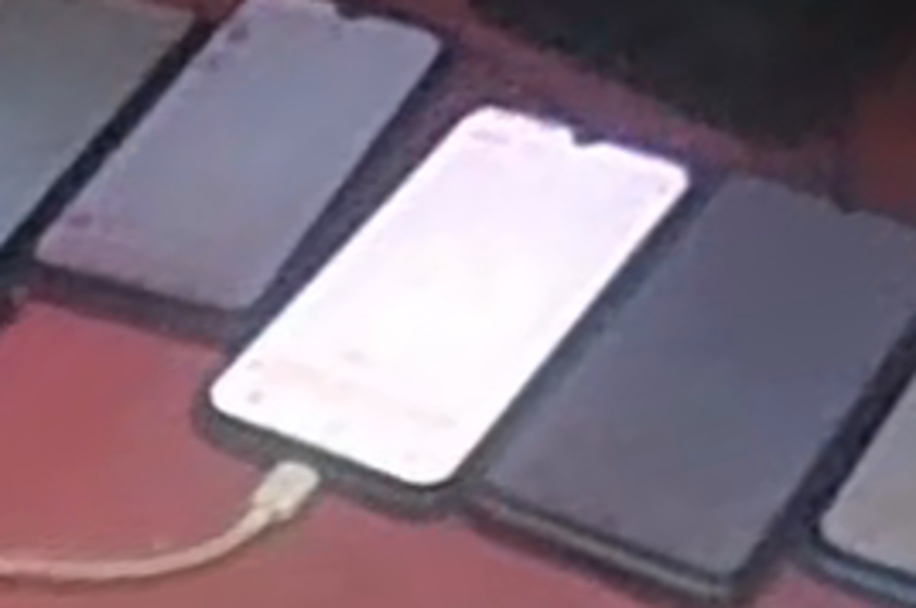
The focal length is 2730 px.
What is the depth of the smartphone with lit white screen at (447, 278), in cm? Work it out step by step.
Opposite edges: (570, 126), (285, 458)
Real size: about 12.3 cm
Apparent size = sqrt((570 - 285)^2 + (458 - 126)^2) = 438 px
Depth = focal length * real size / apparent size = 2730 * 12.3 / 438 = 76.7 cm
